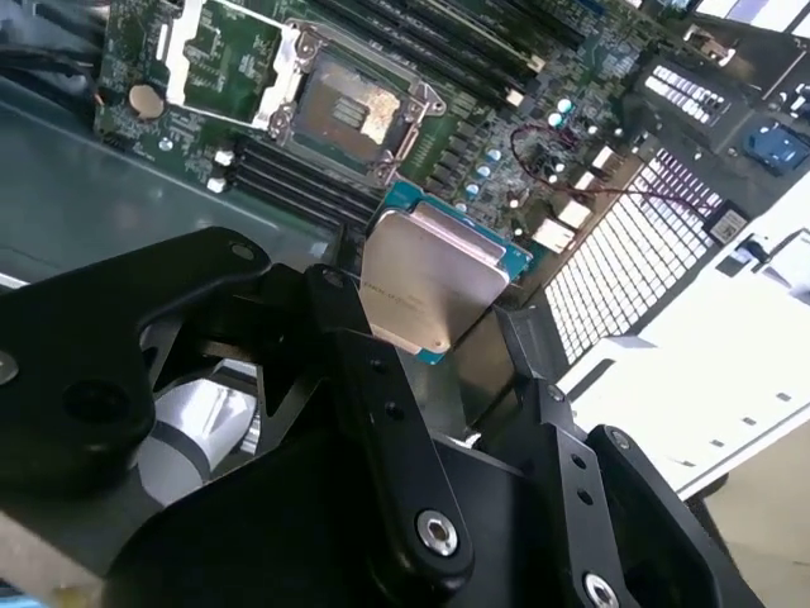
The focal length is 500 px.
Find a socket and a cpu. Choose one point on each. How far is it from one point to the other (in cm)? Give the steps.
Socket: at (339, 107), depth ≈ 30.4 cm
Cpu: at (430, 280), depth ≈ 14.3 cm
Difference across the image ≈ 12.2 cm
Depth difference = 30.4 - 14.3 = 16.1 cm
Straight-line distance = sqrt(difference across the image^2 + depth difference^2) = sqrt(12.2^2 + 16.1^2) = 20.2 cm
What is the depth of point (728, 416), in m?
0.495
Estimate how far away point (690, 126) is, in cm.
23.2
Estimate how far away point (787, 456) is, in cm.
185.1
